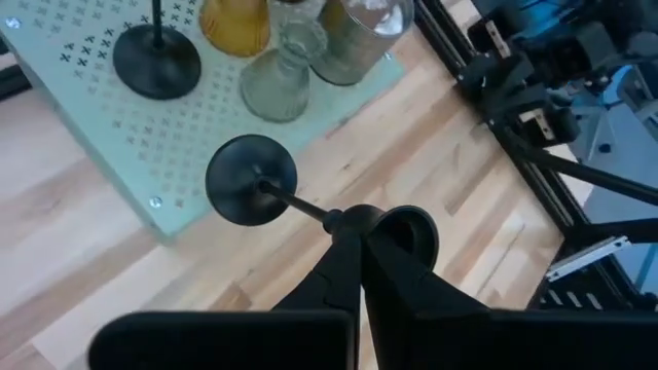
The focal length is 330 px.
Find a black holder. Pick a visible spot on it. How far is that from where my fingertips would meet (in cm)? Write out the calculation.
Where the fingertips would meet: at (362, 246), depth ≈ 11.0 cm
Black holder: at (156, 57), depth ≈ 27.6 cm
Forward = object depth − fingertip depth = 27.6 − 11.0 = 16.6 cm
Right of the fingertips ≈ -15.6 cm
Down from the fingertips ≈ -12.9 cm
Straight-line distance = √(forward² + right² + down²) = √(16.6² + (-15.6)² + (-12.9)²) = 26.2 cm
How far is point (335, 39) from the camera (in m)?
0.308
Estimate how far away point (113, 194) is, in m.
0.387
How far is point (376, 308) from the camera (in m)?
0.082
